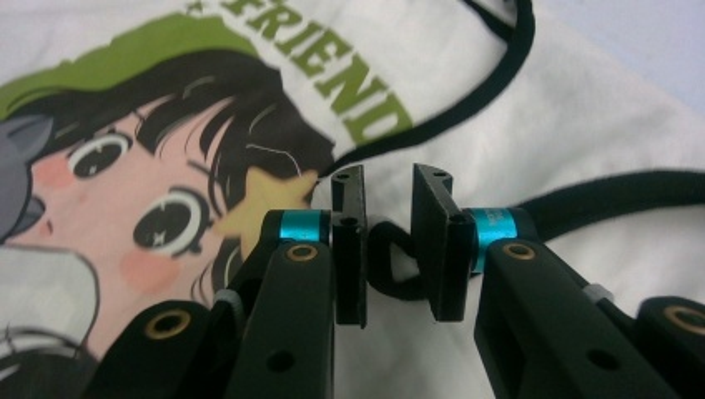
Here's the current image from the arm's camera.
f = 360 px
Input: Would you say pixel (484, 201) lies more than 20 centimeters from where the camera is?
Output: No.
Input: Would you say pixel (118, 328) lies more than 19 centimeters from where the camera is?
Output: No.
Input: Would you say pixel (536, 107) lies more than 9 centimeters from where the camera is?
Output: Yes.
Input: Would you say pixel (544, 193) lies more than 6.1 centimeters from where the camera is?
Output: Yes.
